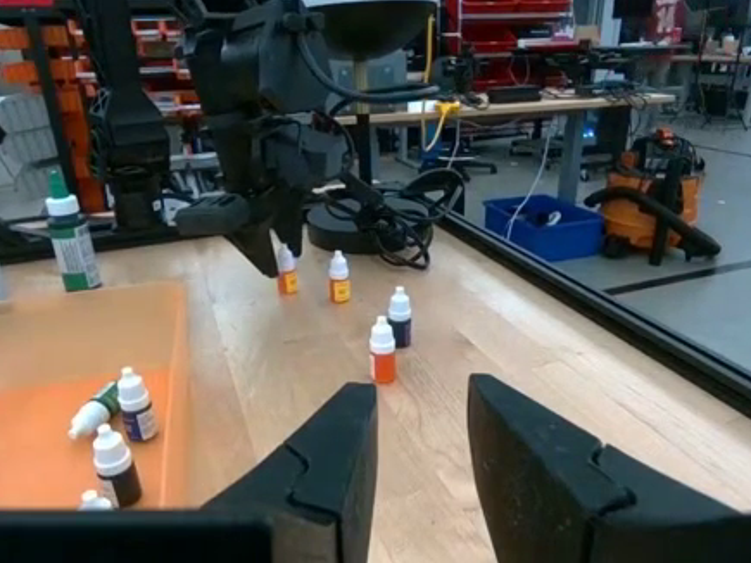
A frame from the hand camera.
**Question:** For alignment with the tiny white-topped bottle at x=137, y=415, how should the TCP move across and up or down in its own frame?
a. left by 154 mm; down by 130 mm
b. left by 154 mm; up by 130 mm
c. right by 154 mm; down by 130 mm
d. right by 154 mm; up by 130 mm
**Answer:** a.

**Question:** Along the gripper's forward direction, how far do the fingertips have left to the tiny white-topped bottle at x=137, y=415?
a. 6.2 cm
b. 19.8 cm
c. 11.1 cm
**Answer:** b.

